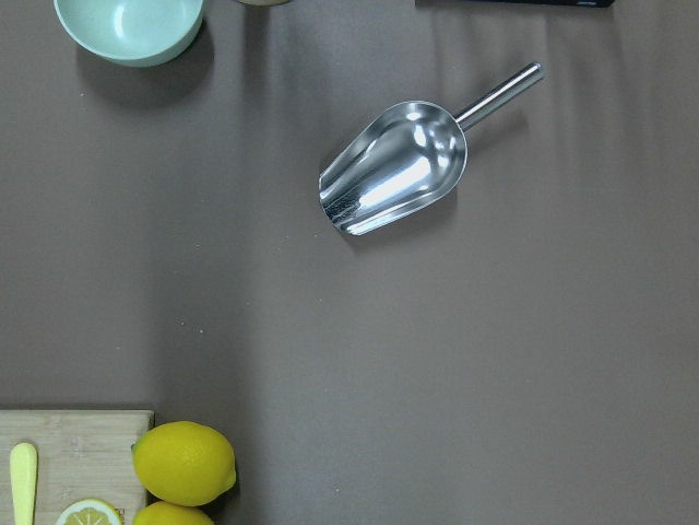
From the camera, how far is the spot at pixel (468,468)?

About 0.481m.

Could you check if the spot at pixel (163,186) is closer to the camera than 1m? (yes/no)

Yes.

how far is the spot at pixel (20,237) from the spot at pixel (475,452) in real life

Looks like 0.482m.

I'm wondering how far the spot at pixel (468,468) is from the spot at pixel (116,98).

Estimated: 0.496m.

